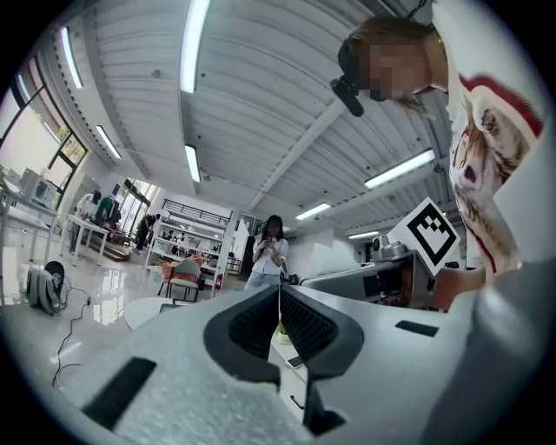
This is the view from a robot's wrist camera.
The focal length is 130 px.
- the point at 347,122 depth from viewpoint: 1.47 meters.
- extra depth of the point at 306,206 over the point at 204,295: 1.38 meters.
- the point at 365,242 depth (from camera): 5.53 meters.
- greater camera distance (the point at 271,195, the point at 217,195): The point at 217,195.
